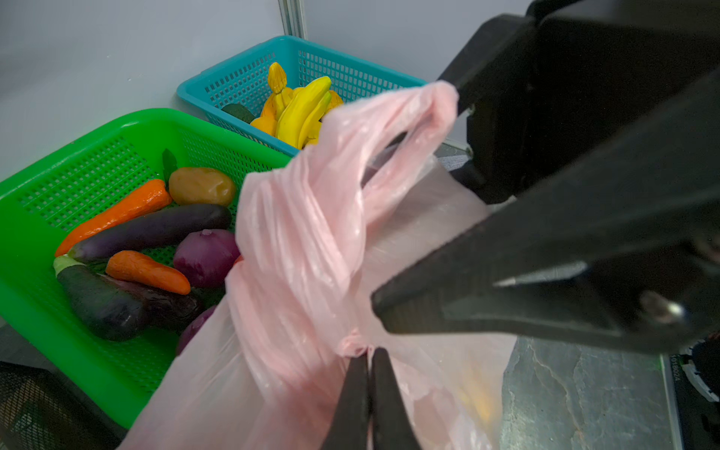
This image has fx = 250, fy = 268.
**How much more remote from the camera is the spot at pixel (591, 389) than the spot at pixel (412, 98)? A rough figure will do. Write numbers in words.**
two hundred two millimetres

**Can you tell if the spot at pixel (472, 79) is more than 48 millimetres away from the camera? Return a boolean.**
true

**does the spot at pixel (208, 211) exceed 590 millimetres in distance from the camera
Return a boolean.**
false

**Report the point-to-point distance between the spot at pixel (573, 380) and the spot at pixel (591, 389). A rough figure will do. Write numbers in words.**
nineteen millimetres

